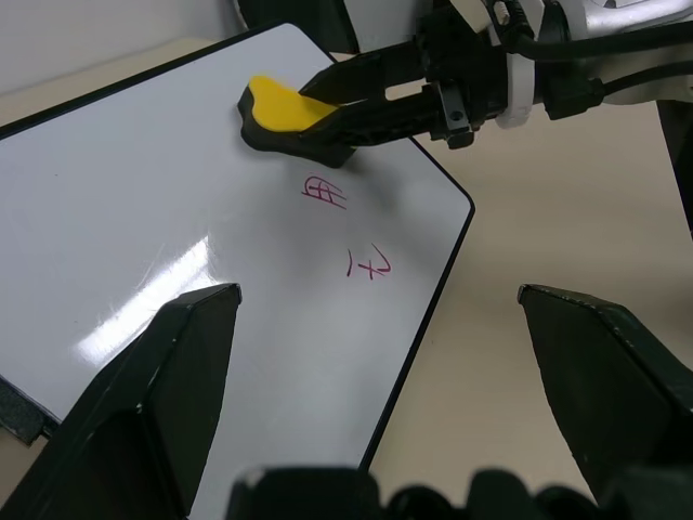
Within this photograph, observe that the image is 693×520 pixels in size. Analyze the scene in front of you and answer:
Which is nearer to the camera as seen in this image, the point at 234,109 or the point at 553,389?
the point at 553,389

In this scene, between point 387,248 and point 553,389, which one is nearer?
point 553,389

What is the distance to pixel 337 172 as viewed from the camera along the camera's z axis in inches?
10.08

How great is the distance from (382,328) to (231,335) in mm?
133

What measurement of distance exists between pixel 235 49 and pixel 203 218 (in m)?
0.126

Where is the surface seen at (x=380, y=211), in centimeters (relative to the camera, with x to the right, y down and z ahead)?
(2.1, -3.2, 26.4)

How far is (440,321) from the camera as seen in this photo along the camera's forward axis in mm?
257

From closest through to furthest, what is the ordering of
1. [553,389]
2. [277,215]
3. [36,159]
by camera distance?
[553,389] < [36,159] < [277,215]

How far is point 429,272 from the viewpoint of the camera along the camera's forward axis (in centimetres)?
26.5

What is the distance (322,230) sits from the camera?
0.752 ft

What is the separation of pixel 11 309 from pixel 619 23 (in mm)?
259

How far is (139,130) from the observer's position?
0.191m

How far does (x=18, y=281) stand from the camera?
0.138m

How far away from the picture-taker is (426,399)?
21.7cm

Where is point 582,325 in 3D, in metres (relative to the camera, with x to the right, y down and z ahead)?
(0.044, 0.012, 0.078)

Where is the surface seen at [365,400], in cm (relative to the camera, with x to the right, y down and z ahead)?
(0.9, 6.4, 19.9)

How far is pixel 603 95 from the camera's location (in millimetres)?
203

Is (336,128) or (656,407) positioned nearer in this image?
(656,407)

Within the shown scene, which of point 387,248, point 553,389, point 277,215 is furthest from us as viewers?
point 387,248

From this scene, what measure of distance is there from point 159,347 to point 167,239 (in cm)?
12.0

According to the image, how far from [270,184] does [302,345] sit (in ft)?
0.281

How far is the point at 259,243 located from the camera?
0.664ft

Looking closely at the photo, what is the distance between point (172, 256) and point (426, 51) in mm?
155
